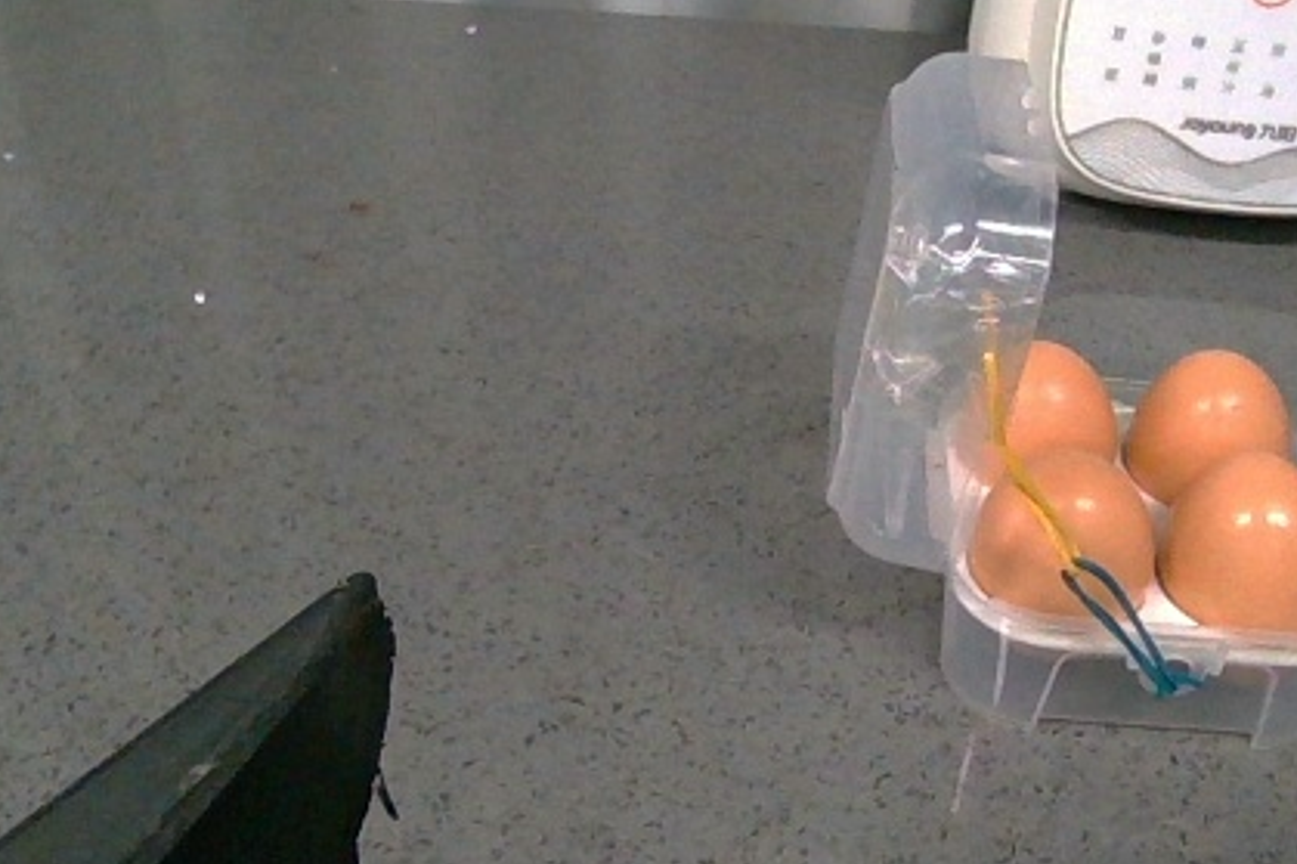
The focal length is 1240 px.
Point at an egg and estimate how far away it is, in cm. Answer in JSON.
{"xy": [1255, 531], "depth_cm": 27.6}
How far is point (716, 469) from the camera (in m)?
0.378
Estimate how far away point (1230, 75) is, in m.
0.486
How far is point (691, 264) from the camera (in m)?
0.489
